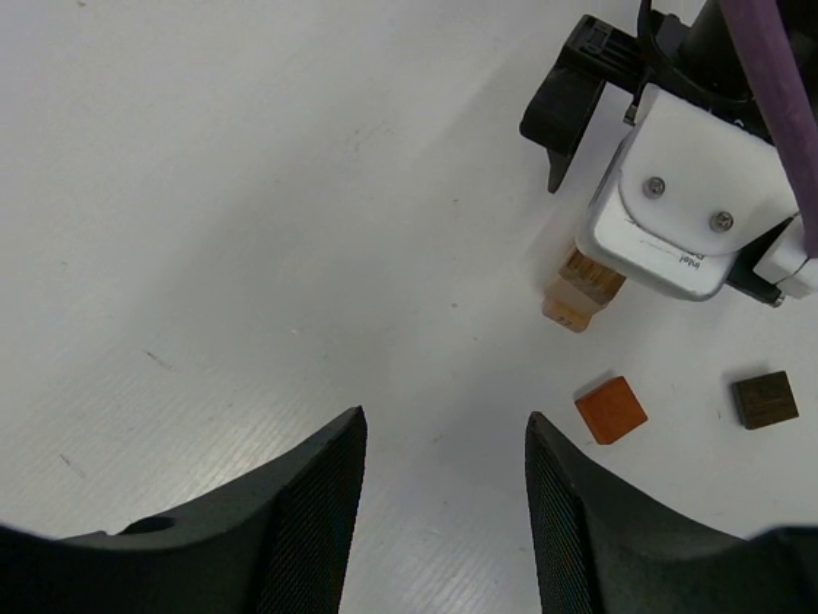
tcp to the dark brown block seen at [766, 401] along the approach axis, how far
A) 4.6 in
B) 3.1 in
A)
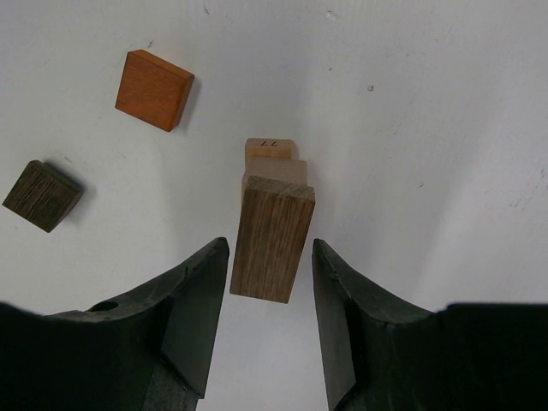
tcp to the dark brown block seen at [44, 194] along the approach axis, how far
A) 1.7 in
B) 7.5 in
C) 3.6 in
A)
